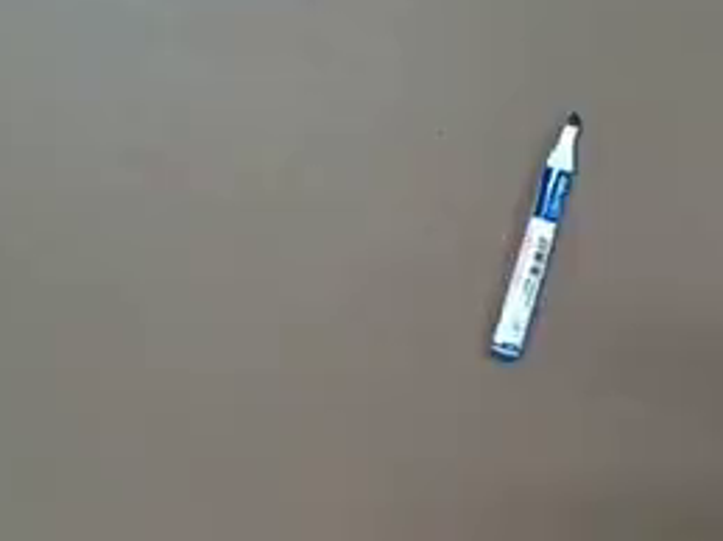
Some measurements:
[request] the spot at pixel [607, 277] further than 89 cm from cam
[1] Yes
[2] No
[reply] 2
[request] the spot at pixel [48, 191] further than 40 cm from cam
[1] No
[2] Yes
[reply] 2
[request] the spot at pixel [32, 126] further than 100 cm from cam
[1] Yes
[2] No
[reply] 2
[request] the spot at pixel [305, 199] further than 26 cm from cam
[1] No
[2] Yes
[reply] 2
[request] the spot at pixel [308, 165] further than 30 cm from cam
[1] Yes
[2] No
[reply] 1
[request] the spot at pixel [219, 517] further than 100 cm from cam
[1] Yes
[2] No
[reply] 2
